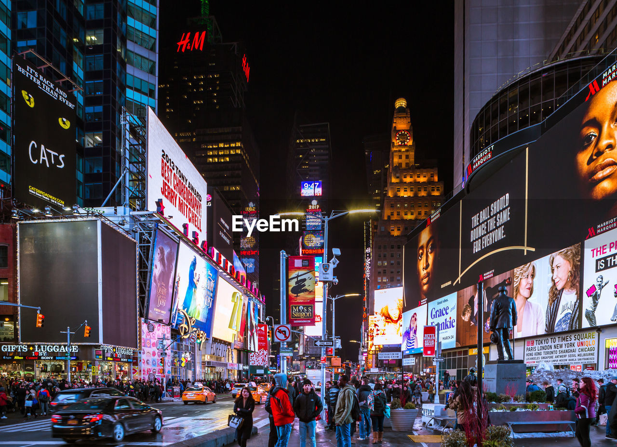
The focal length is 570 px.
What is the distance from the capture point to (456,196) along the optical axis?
7219cm

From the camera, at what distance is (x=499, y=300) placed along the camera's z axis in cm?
2220

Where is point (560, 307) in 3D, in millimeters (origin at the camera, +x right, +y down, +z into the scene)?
(17925, 5941, 40656)

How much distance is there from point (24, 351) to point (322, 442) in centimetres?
3704

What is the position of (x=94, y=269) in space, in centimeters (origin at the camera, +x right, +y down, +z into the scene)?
(-1765, 383, 4716)

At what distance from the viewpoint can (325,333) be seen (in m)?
25.7

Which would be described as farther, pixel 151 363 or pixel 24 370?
pixel 151 363

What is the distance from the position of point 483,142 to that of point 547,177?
76.5 feet

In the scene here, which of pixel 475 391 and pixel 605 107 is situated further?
pixel 605 107

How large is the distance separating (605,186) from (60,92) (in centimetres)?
4220

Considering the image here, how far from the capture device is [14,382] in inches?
1405

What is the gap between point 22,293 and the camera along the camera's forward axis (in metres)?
47.2

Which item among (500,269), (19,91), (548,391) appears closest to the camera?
(548,391)

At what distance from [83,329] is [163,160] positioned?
2009 centimetres

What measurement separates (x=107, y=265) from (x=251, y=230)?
2833 cm

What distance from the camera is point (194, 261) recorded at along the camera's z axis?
67688 mm

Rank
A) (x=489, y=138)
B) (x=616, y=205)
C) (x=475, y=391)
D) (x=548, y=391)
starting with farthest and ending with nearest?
(x=489, y=138) > (x=616, y=205) > (x=548, y=391) > (x=475, y=391)

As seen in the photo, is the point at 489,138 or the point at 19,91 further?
the point at 489,138

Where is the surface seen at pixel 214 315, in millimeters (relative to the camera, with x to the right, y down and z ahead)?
(-12695, 12500, 77500)

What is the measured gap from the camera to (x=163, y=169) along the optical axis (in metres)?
59.4

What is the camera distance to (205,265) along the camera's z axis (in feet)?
238

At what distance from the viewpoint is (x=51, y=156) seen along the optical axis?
154 ft

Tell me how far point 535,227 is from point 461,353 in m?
25.4
